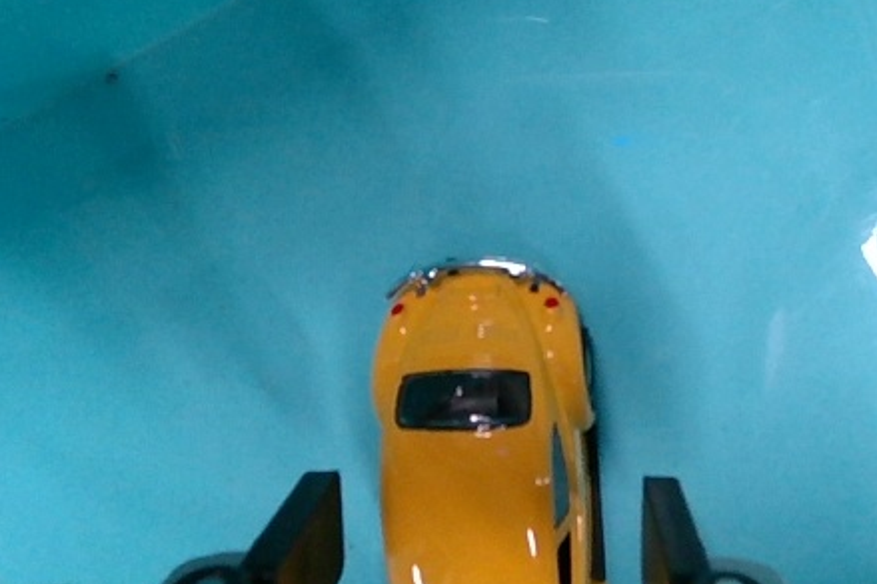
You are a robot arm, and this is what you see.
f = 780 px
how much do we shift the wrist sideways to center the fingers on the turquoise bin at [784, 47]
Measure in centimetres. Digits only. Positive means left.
-6.0
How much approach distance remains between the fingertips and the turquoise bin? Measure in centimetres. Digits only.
0.8
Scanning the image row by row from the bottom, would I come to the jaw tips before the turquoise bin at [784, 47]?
yes
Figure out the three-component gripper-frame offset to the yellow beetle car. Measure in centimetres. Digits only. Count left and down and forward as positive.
+0.1, -3.6, -1.5
